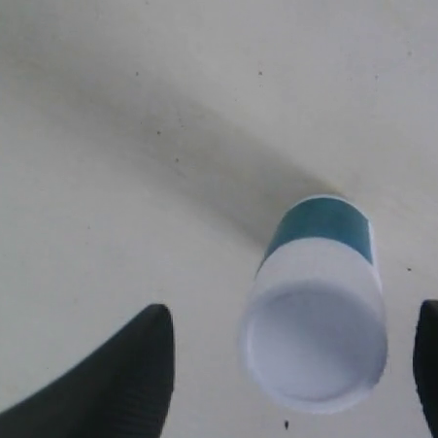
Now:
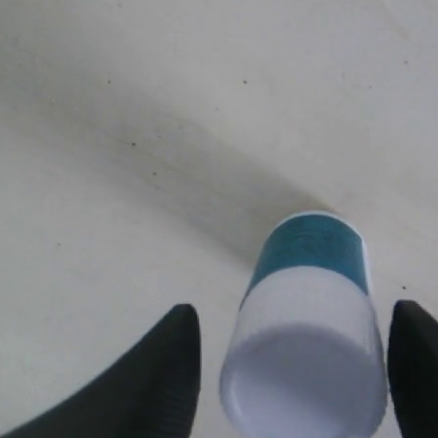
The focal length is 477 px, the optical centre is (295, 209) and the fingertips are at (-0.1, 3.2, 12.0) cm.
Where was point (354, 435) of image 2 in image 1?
[360, 385]
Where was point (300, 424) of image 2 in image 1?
[310, 375]
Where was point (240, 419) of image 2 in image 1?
[255, 367]
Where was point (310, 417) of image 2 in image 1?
[319, 367]
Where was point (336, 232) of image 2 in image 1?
[344, 212]
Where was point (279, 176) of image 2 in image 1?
[291, 161]
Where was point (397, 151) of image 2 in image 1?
[402, 140]
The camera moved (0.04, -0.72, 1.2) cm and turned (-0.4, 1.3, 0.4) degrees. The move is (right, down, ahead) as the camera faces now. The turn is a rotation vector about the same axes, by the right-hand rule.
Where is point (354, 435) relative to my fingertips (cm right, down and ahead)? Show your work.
In image 1: (360, 385)
Lens distortion: small
Without the rotation = (360, 385) rotated by (0.4, -1.3, -0.4) degrees = (350, 380)
Disparity in y = 380 − 435 = -55 px
Pixels from centre = 380 − 209 = 171 px
Depth = (focal length × move down − pixels from centre × move ahead) / disparity = (477 × (-0.72) − 171 × 1.2) / (-55) = (-343.44 − 205.2) / (-55) = -548.64 / (-55) = 10.0 cm
Right of the camera = (x − centre x) × depth / focal length = (354 − 295) × 10.0 / 477 = 1.2 cm
Down from the camera = (y − centre y) × depth / focal length = (435 − 209) × 10.0 / 477 = 4.7 cm
Offset = (right, down, depth) − fingertips = (1.2, 4.7, 10.0) − (-0.1, 3.2, 12.0) = (1.3, 1.5, -2.0) cm
Is that point where the fingertips would close? yes
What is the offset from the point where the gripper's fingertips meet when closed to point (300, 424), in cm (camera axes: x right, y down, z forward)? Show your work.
In image 1: (310, 375)
Lens distortion: small
Without the rotation = (310, 375) rotated by (0.4, -1.3, -0.4) degrees = (300, 371)
Disparity in y = 371 − 424 = -53 px
Pixels from centre = 371 − 209 = 162 px
Depth = (focal length × move down − pixels from centre × move ahead) / disparity = (477 × (-0.72) − 162 × 1.2) / (-53) = (-343.44 − 194.4) / (-53) = -537.84 / (-53) = 10.1 cm
Right of the camera = (x − centre x) × depth / focal length = (300 − 295) × 10.1 / 477 = 0.1 cm
Down from the camera = (y − centre y) × depth / focal length = (424 − 209) × 10.1 / 477 = 4.6 cm
Offset = (right, down, depth) − fingertips = (0.1, 4.6, 10.1) − (-0.1, 3.2, 12.0) = (0.2, 1.4, -1.9) cm
Is that point where the fingertips would close? yes
